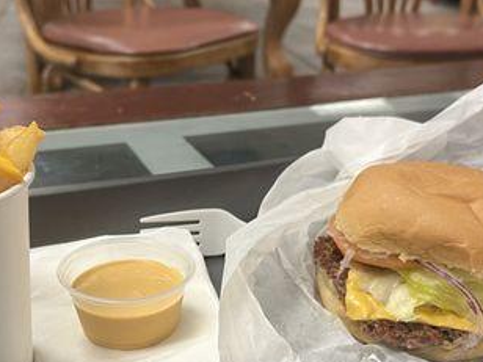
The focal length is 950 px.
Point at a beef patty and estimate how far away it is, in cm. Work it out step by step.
Pixel: (380, 326)
Edge pixels: (314, 254), (441, 345)
Apparent size = √((441 - 314)² + (345 - 254)²) = 156 px
Actual size ≈ 7.2 cm
Distance = focal length × actual size / apparent size = 950 × 7.2 / 156 = 43.8 cm
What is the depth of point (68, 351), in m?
0.412
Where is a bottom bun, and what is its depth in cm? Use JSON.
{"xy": [425, 351], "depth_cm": 43.1}
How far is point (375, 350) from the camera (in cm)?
43.2
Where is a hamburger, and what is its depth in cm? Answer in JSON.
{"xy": [436, 259], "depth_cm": 43.8}
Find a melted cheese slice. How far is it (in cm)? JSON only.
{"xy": [427, 315], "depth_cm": 43.8}
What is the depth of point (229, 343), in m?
0.396
